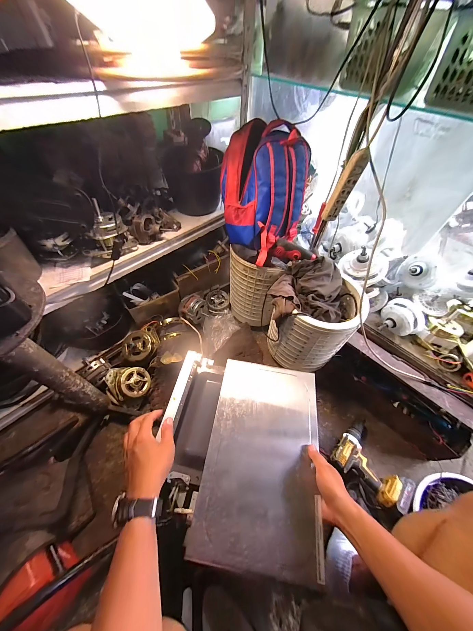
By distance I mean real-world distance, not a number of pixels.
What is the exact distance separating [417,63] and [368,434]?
1047 millimetres

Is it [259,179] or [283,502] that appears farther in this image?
[259,179]

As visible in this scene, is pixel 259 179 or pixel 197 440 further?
pixel 259 179

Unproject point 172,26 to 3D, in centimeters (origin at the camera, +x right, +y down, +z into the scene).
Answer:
(-13.1, -58.9, 44.5)

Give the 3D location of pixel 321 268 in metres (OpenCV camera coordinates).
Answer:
(0.284, -0.155, 0.727)

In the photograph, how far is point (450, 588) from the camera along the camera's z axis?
30.3cm

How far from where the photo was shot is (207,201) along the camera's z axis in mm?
867

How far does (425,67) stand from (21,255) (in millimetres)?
1057

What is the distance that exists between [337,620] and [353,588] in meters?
0.191

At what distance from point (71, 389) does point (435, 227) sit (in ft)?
5.167

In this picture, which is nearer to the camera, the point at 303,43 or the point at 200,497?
the point at 200,497

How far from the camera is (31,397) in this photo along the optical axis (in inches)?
29.75

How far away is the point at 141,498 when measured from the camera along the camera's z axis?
0.332m

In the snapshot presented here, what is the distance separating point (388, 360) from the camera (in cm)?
79.3

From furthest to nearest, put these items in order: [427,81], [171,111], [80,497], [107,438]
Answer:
[171,111]
[107,438]
[80,497]
[427,81]

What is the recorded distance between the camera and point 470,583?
360 millimetres

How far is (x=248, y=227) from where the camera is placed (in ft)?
2.344

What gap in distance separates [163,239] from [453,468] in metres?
1.304

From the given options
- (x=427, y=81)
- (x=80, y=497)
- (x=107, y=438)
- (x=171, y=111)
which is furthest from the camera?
(x=171, y=111)

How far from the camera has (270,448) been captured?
52.3cm

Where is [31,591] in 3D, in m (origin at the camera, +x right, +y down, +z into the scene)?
(-0.420, 0.567, 0.448)

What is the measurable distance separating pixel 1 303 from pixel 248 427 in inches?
21.24

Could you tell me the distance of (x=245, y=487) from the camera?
0.477m
